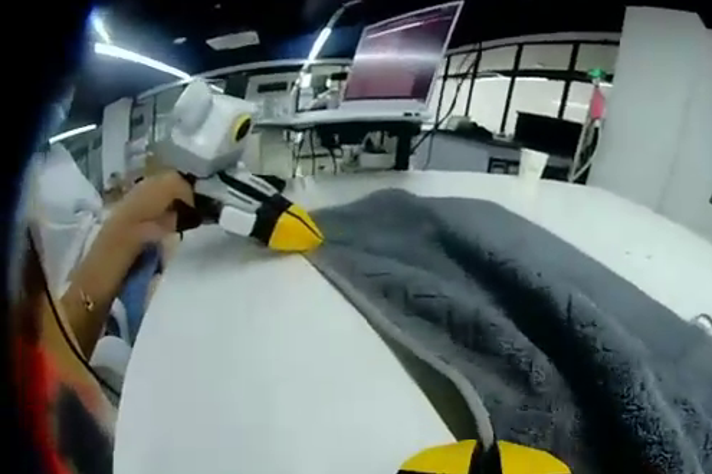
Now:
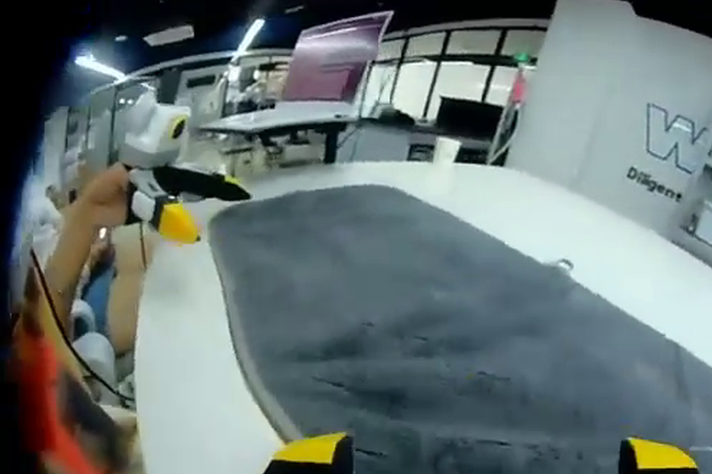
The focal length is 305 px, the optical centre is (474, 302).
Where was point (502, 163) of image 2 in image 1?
[584, 181]
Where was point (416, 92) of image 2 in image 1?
[492, 107]
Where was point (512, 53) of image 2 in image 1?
[586, 69]
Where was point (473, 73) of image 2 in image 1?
[549, 90]
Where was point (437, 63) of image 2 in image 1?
[511, 79]
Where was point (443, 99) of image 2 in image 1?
[520, 115]
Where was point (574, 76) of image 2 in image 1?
[652, 93]
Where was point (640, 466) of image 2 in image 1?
on the gripper
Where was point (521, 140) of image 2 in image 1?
[602, 158]
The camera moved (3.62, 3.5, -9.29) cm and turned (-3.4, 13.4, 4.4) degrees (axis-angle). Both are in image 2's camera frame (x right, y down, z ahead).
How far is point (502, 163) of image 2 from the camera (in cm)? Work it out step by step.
Same point in image 1: (584, 181)
Lens distortion: too large to triangulate
Depth by eye ≈ 275.8 cm
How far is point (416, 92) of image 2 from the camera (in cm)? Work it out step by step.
Same point in image 1: (492, 107)
Lens distortion: too large to triangulate
Depth by eye ≈ 387.4 cm
